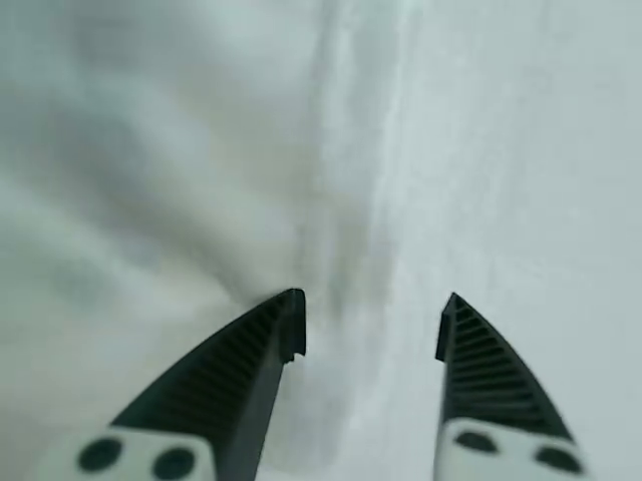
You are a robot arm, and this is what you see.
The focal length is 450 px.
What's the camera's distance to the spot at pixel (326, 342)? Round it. 15 centimeters
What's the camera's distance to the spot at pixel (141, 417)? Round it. 8 centimeters
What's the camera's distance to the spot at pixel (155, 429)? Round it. 8 centimeters
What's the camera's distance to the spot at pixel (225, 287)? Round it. 14 centimeters
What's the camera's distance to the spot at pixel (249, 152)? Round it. 13 centimeters
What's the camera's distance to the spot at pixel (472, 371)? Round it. 10 centimeters
